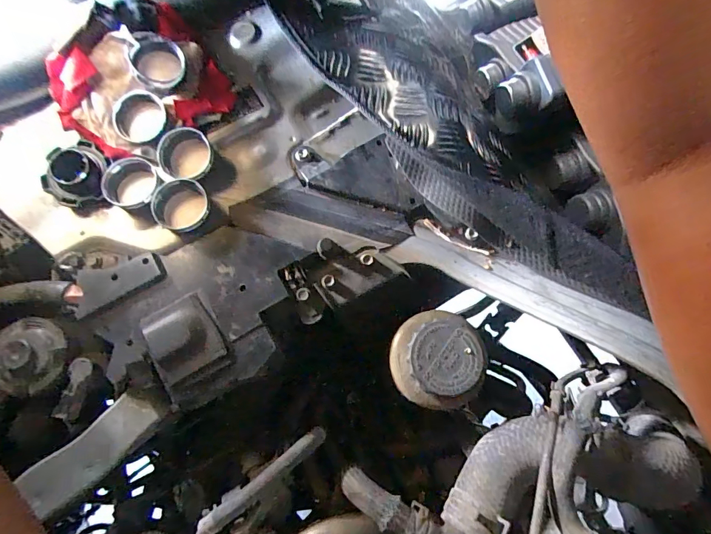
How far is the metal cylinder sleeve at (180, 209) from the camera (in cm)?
39.1
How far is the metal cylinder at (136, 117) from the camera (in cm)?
41.2
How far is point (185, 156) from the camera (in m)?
0.40
